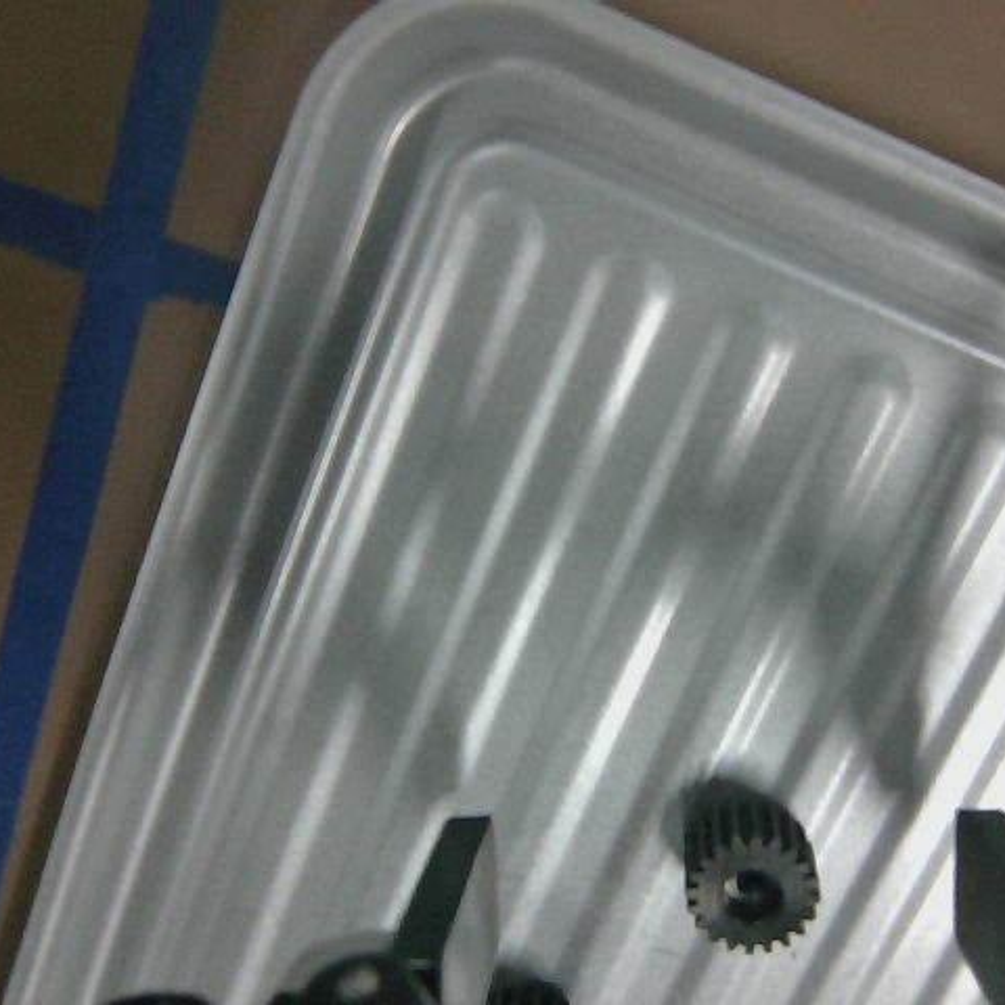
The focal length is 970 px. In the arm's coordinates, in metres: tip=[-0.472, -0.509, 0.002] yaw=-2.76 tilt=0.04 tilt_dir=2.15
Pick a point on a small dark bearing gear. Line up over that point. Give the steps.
Small dark bearing gear: at (754, 895)
Spot straight below the gripper: (721, 855)
Offset right in the picture ≈ 0.005 m
Offset up in the picture ≈ -0.006 m
Picture right, in the arm's axes = (cos(yaw), sin(yaw)) = (cos(-2.76), sin(-2.76)) = (-0.928, -0.372)
Picture up, in the arm's axes = (-sin(yaw), cos(yaw)) = (0.372, -0.928)
Move = offset right × picture right + offset up × picture up = 0.005 × (-0.928, -0.372) + (-0.006) × (0.372, -0.928) = (-0.007, 0.004) m
New position = tip + move = (-0.472, -0.509) + (-0.007, 0.004) = (-0.479, -0.505) m
Distance to move = √((-0.007)² + 0.004²) = 0.008 m
Already lined up (within 0.02 m)? 0.008 < 0.02, so yes
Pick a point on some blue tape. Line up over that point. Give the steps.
Blue tape: at (176, 36)
Spot straight below the gripper: (721, 855)
Offset right in the picture ≈ -0.079 m
Offset up in the picture ≈ 0.129 m
Picture right, in the arm's axes = (cos(yaw), sin(yaw)) = (cos(-2.76), sin(-2.76)) = (-0.928, -0.372)
Picture up, in the arm's axes = (-sin(yaw), cos(yaw)) = (0.372, -0.928)
Move = offset right × picture right + offset up × picture up = -0.079 × (-0.928, -0.372) + 0.129 × (0.372, -0.928) = (0.121, -0.090) m
New position = tip + move = (-0.472, -0.509) + (0.121, -0.090) = (-0.351, -0.599) m
Distance to move = √(0.121² + (-0.090)²) = 0.151 m
Already lined up (within 0.02 m)? 0.151 ≥ 0.02, so no
